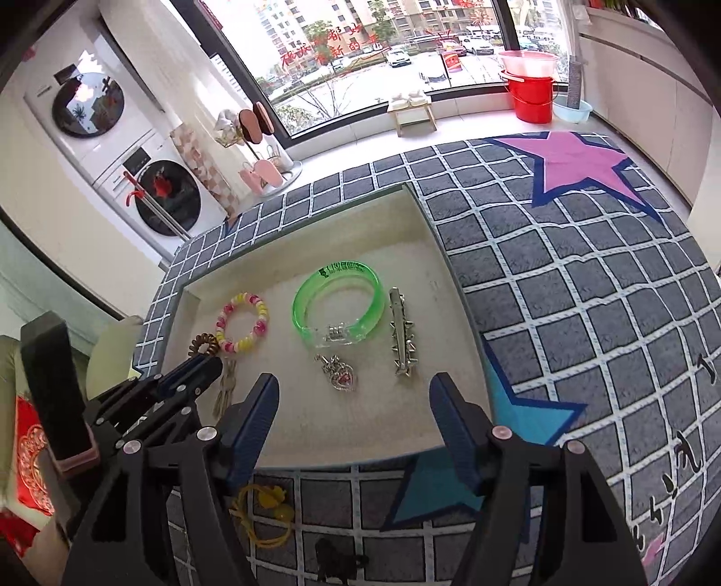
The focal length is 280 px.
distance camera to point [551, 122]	108.5 centimeters
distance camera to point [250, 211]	39.3 centimeters
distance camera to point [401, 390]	17.1 centimeters
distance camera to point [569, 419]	11.7 centimeters
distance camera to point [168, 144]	123.1 centimeters
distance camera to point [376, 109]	149.5 centimeters
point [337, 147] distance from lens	173.5 centimeters
